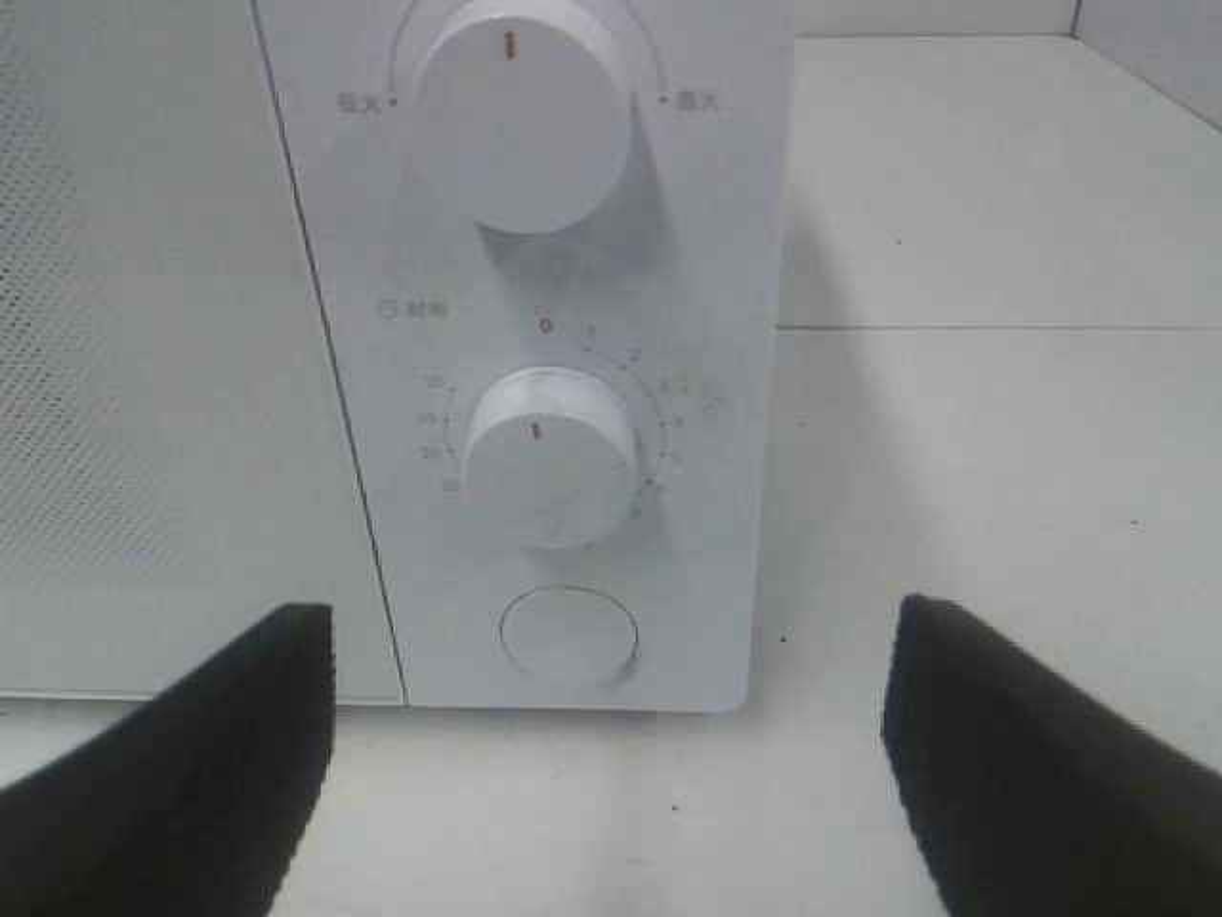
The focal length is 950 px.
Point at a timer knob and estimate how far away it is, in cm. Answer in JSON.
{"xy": [556, 461], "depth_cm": 19.4}
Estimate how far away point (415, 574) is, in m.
0.24
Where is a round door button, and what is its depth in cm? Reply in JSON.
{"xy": [568, 637], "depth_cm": 24.6}
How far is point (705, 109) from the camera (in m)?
0.17
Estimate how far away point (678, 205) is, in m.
0.18
